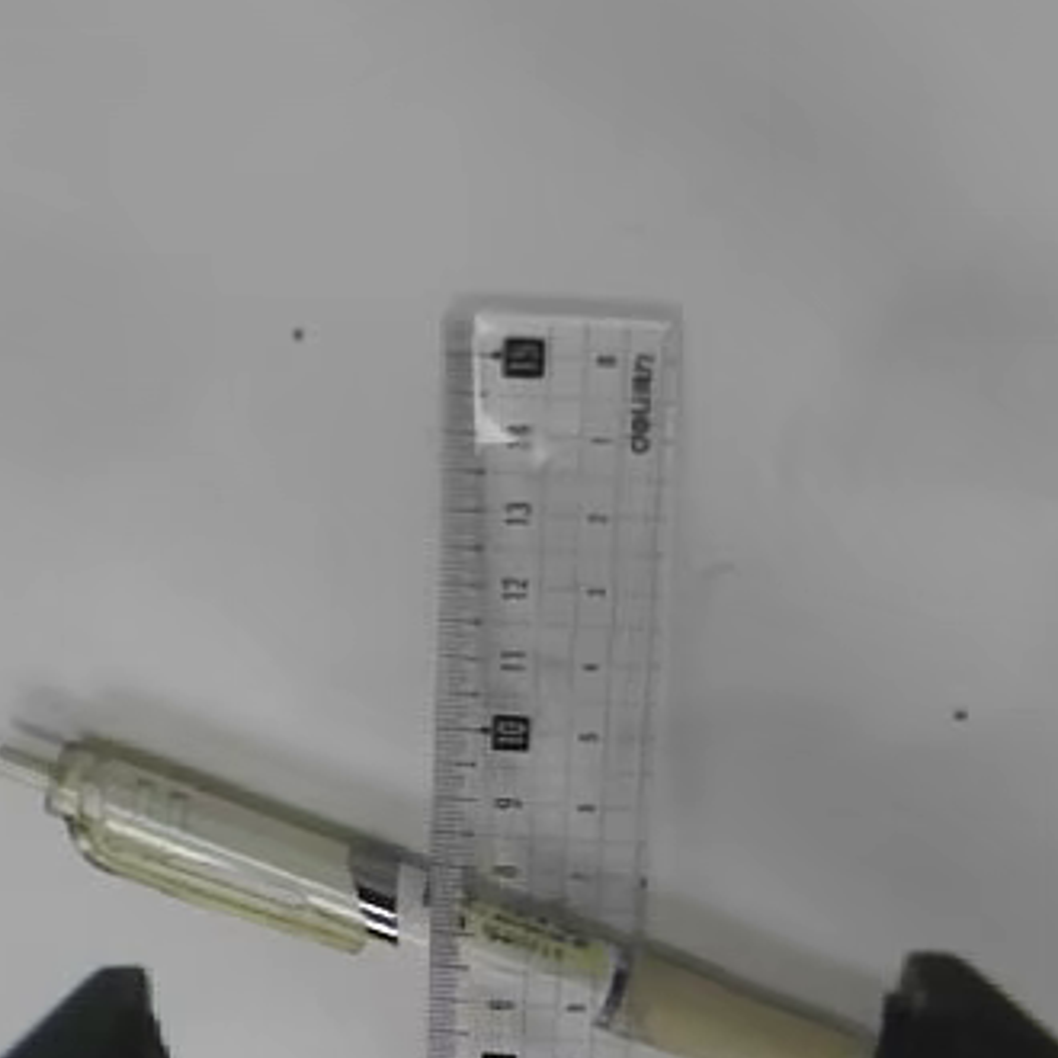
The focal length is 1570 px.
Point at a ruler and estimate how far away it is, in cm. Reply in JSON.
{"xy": [559, 450], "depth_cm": 20.5}
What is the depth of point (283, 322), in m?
0.203
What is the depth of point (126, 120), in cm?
19.6
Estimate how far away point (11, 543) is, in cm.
21.9
